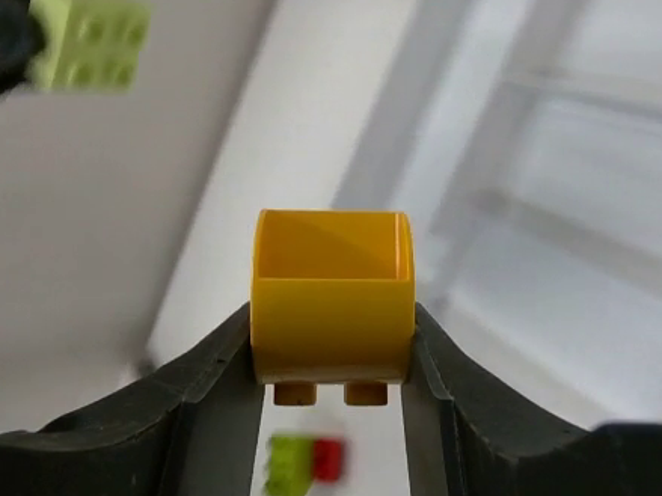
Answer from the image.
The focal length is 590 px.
Prompt: Would the light green brick at pixel (94,24) take up less of the picture if it were relocated to the yellow curved lego at pixel (332,296)'s position?
Response: no

Prompt: If a laser pointer held at the yellow curved lego at pixel (332,296) put its dot on the light green brick at pixel (94,24), in which direction across the image was it shining, right or left?
Response: left

Prompt: If the photo were rotated a quarter turn clockwise, would the light green brick at pixel (94,24) end up nearer the bottom or top?
Response: top

